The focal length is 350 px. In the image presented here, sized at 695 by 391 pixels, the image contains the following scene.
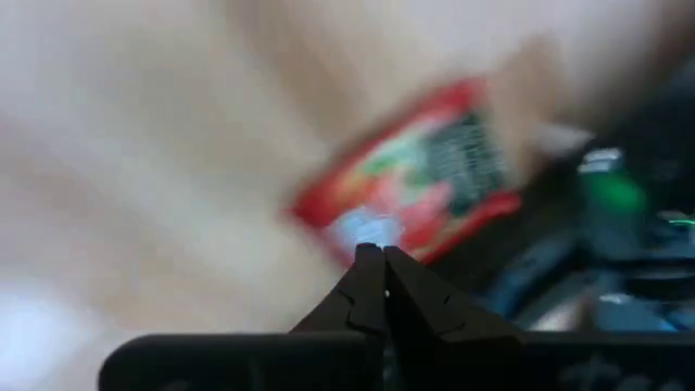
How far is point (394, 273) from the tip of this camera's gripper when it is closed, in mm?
24

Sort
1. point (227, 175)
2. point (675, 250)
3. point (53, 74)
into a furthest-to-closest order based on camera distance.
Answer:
point (675, 250) → point (227, 175) → point (53, 74)

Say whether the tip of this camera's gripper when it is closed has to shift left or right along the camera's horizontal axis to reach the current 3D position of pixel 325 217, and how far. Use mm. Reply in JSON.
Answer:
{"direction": "left", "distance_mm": 18}

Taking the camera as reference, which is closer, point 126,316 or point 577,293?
point 126,316

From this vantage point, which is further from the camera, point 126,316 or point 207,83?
point 126,316

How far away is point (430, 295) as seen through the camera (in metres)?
0.07

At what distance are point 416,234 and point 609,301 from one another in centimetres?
9.6

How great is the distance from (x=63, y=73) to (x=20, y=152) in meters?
0.02

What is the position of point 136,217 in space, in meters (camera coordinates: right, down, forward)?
(-0.059, 0.006, 0.098)

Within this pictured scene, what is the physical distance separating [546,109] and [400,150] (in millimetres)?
64

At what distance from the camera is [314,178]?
10.9 cm

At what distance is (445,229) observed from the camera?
12.9 centimetres

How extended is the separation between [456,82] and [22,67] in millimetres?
110

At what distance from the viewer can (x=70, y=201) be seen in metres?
0.09

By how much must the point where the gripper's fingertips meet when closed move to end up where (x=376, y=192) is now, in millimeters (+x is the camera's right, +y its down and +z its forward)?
(-2, -20, 3)

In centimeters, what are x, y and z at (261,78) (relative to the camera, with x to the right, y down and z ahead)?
(-2.3, -3.1, 9.2)

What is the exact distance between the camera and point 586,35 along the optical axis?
0.397ft

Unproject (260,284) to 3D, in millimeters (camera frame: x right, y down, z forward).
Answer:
(-31, 30, 123)

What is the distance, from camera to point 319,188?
110 millimetres

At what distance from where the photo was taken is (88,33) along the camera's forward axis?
0.246ft

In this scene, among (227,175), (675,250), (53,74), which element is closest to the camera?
(53,74)

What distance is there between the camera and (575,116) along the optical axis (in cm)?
13.5

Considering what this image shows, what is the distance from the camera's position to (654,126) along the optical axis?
0.13 m

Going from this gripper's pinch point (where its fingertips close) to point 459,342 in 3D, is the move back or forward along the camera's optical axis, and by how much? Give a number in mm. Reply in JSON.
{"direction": "back", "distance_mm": 58}

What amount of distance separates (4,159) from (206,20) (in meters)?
0.06

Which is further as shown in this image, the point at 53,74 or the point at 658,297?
the point at 658,297

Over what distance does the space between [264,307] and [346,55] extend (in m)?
0.09
